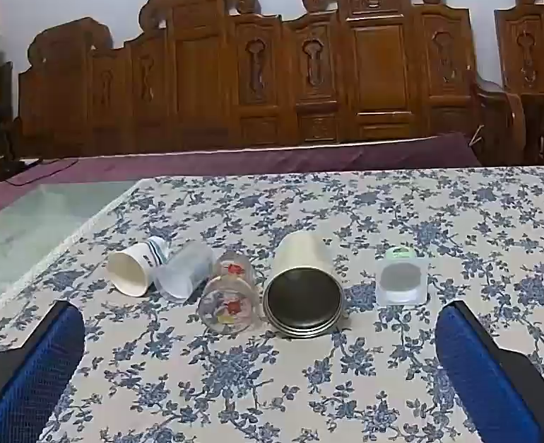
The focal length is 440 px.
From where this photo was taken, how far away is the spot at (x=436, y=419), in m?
~0.351 m
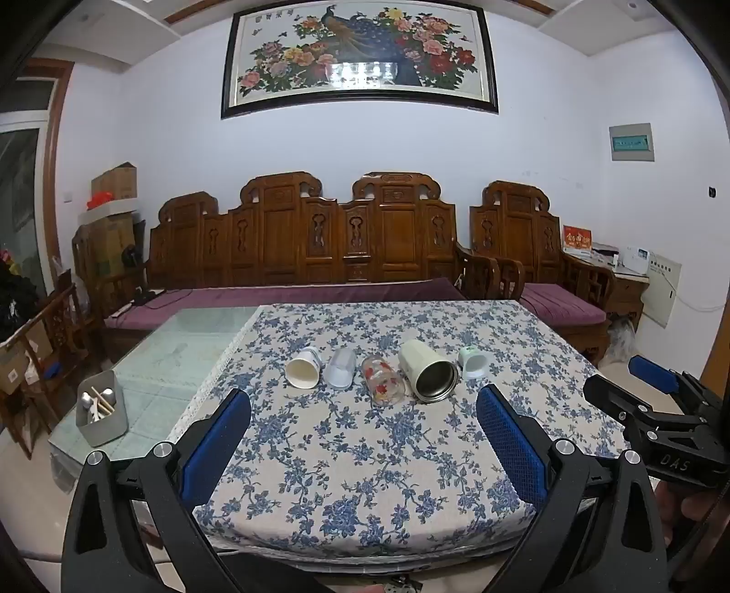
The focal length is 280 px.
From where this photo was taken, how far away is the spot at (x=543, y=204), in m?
~1.507 m
